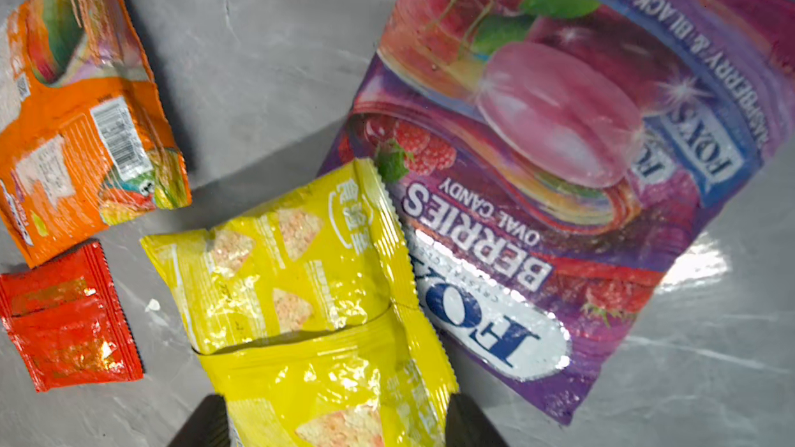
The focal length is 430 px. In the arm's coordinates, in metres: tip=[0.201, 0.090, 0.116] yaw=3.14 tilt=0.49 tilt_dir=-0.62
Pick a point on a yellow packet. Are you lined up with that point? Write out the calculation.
Yellow packet: at (302, 304)
Where the gripper would land: (408, 279)
Error right in the image ≈ -0.040 m
Error up in the image ≈ -0.013 m
Image right, in the arm's axes = (cos(yaw), sin(yaw)) = (cos(3.14), sin(3.14)) = (-1.000, 0.002)
Image up, in the arm's axes = (-sin(yaw), cos(yaw)) = (-0.002, -1.000)
Move = error right × image right + error up × image up = -0.040 × (-1.000, 0.002) + (-0.013) × (-0.002, -1.000) = (0.040, 0.013) m
Goal = tip + move = (0.201, 0.090) + (0.040, 0.013) = (0.241, 0.103) m
Distance to move = √(0.040² + 0.013²) = 0.042 m
Lined up (within 0.02 m)? 0.042 ≥ 0.02, so no
